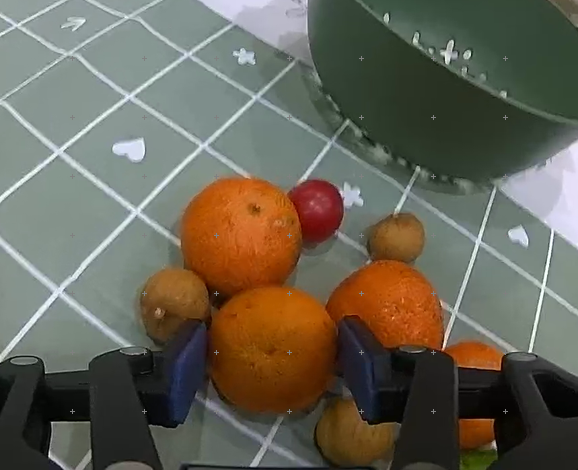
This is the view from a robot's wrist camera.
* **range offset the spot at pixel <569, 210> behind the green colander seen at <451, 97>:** 9.8 cm
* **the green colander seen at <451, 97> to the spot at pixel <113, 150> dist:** 15.1 cm
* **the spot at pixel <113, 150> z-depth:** 21.7 cm
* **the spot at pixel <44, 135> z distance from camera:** 21.0 cm
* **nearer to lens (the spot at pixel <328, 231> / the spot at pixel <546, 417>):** the spot at pixel <546, 417>
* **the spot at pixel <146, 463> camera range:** 6.4 cm
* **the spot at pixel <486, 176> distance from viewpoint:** 25.1 cm
